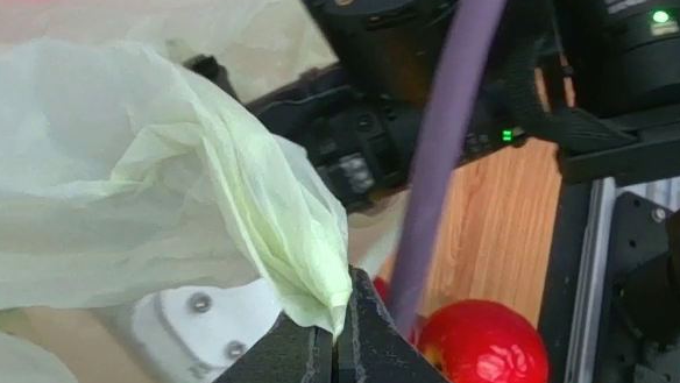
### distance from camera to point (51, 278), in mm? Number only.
179

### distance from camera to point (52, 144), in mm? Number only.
167

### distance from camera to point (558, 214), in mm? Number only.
612

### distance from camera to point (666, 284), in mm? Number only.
535

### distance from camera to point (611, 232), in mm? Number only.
609

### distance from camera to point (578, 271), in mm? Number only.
593

